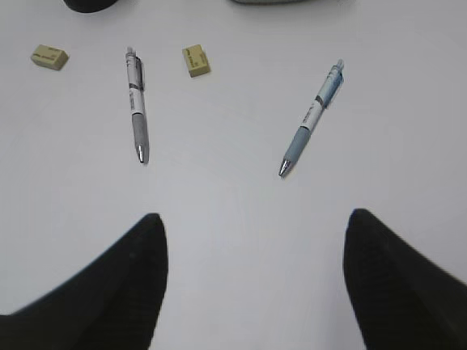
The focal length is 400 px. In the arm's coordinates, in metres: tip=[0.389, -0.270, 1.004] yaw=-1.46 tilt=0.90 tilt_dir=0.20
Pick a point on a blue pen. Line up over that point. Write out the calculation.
Blue pen: at (312, 118)
Spot straight below the gripper: (282, 315)
Gap right in the picture ≈ 0.038 m
Gap up in the picture ≈ 0.177 m
Picture right, in the arm's axes = (cos(yaw), sin(yaw)) = (cos(-1.46), sin(-1.46)) = (0.111, -0.994)
Picture up, in the arm's axes = (-sin(yaw), cos(yaw)) = (0.994, 0.111)
Move = gap right × picture right + gap up × picture up = 0.038 × (0.111, -0.994) + 0.177 × (0.994, 0.111) = (0.180, -0.018) m
New position = tip + move = (0.389, -0.270) + (0.180, -0.018) = (0.569, -0.288) m
Distance to move = √(0.180² + (-0.018)²) = 0.181 m
Lined up before moving (within 0.02 m)? 0.181 ≥ 0.02, so no
